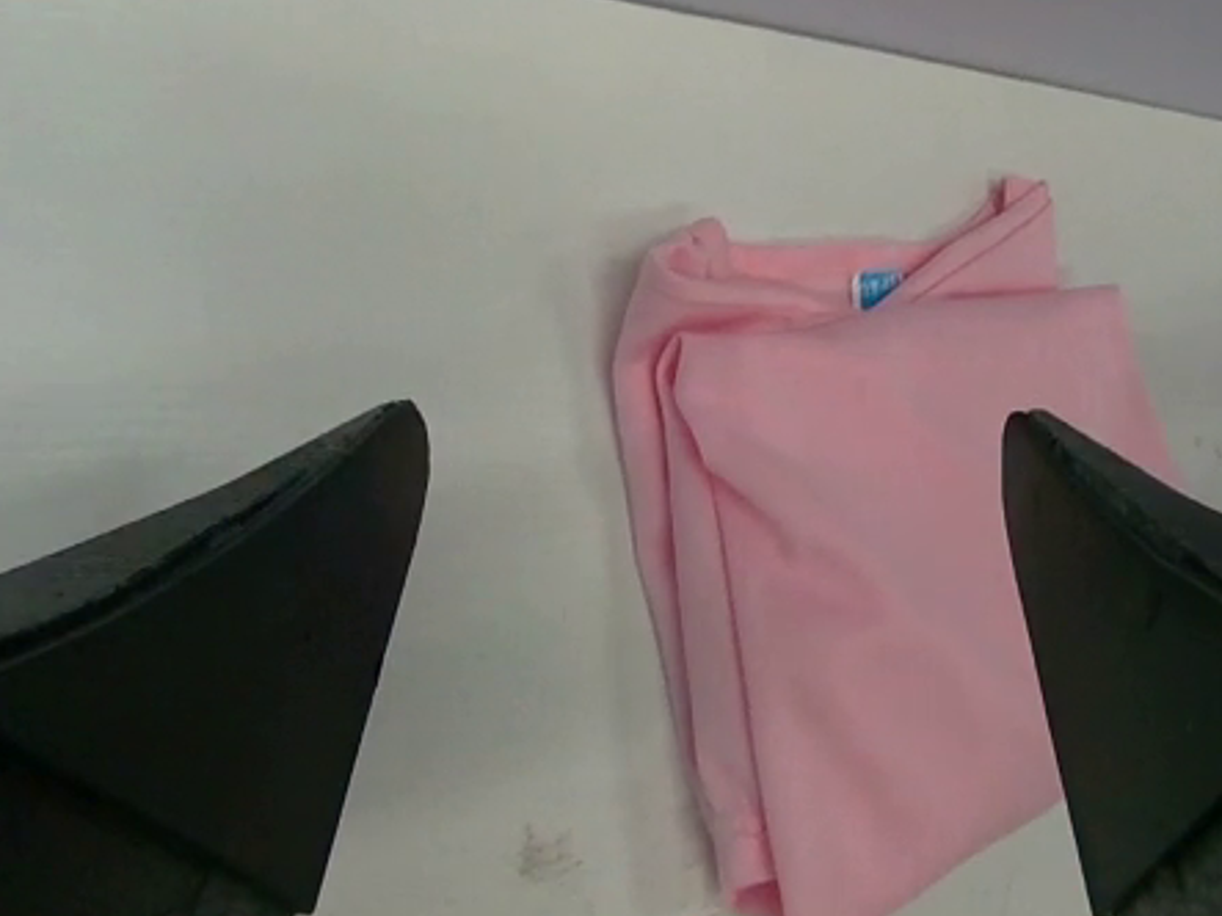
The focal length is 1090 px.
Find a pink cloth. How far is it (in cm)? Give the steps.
Location: (809, 440)
Opposite edges: (841, 245), (981, 844)
Apparent span = sqrt((981 - 841)**2 + (844 - 245)**2) = 615 px
Real span ~ 20.2 cm
Distance = focal length * real span / apparent span = 1090 * 20.2 / 615 = 35.8 cm
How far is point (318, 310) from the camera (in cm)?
28.2
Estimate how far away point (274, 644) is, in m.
0.10
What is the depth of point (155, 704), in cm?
8.3
